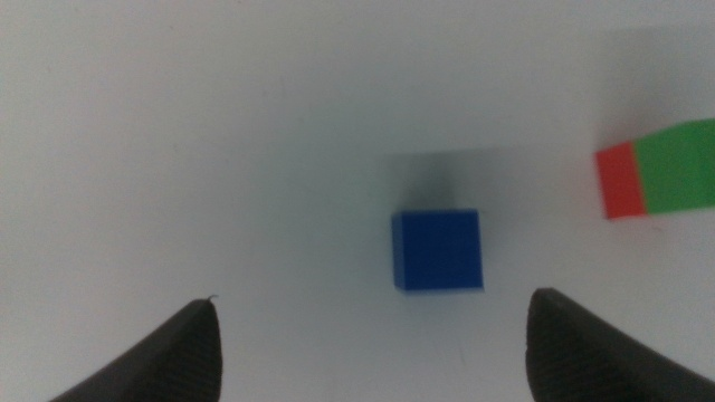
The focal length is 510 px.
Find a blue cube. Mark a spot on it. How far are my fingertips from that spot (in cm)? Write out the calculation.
Where the fingertips would meet: at (373, 333), depth ≈ 11.9 cm
Blue cube: at (438, 250), depth ≈ 32.4 cm
Forward = object depth - fingertip depth = 32.4 - 11.9 = 20.5 cm
Right of the fingertips ≈ 4.8 cm
Down from the fingertips ≈ 0.1 cm
Distance = √(forward² + right² + down²) = √(20.5² + 4.8² + 0.1²) = 21.1 cm
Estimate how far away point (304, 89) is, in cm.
38.1
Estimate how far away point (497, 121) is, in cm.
39.2
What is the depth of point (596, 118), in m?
0.399
